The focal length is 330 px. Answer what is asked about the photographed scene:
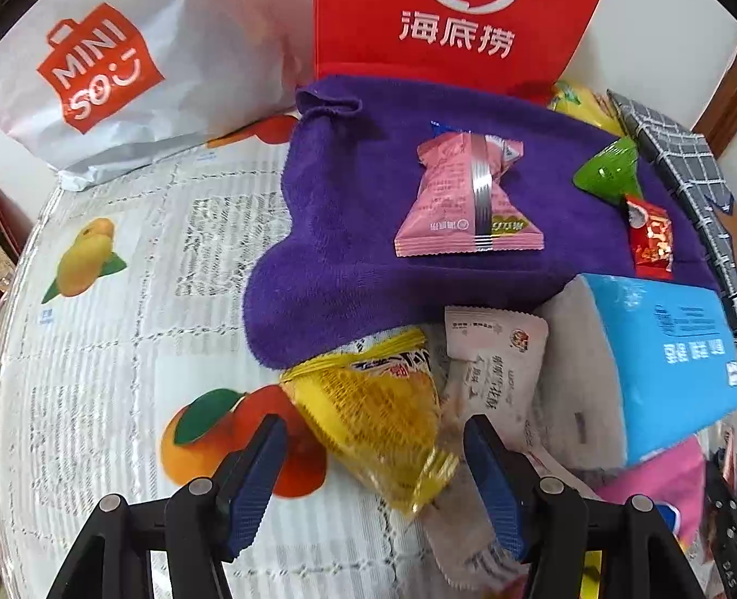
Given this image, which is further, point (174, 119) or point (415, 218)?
point (174, 119)

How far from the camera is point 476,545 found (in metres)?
0.094

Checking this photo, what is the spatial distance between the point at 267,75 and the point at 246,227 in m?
0.144

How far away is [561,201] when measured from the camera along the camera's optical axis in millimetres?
228

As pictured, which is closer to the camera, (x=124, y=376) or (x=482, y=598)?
(x=482, y=598)

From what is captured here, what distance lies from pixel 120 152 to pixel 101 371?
180 mm

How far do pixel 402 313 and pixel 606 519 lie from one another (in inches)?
4.71

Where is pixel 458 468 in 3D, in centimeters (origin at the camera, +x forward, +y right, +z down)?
(13.0, 4.0, 7.4)

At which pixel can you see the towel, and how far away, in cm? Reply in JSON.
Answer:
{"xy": [351, 218], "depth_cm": 16.7}

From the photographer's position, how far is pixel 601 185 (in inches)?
8.94

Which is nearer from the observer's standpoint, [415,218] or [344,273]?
[344,273]

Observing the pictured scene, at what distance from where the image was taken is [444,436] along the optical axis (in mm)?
130

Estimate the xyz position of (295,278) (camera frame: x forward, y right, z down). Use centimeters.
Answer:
(13.7, -3.1, -0.9)

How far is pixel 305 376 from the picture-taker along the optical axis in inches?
5.17

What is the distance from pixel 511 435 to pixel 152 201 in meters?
0.270

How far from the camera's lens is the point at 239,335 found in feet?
0.519

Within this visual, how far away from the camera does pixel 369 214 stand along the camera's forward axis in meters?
0.187

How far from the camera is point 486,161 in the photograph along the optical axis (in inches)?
6.21
